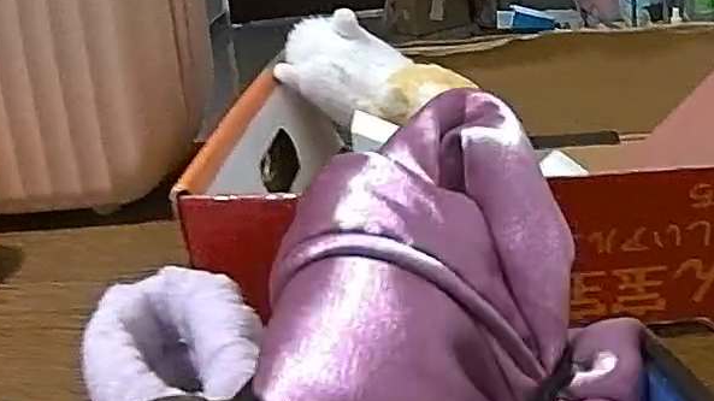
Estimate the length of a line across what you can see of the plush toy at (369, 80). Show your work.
Real size: about 4.8 cm
Opposite edges: (342, 126), (389, 46)
Apparent size = sqrt((389 - 342)^2 + (126 - 46)^2) = 93 px
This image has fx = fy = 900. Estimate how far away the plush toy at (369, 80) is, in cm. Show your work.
Depth = focal length * real size / apparent size = 900 * 4.8 / 93 = 46.5 cm
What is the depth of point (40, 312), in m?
0.38
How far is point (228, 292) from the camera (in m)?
0.27
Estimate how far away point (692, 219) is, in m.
0.31
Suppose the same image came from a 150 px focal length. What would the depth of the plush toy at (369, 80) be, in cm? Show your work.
Depth = focal length * real size / apparent size = 150 * 4.8 / 93 = 7.7 cm
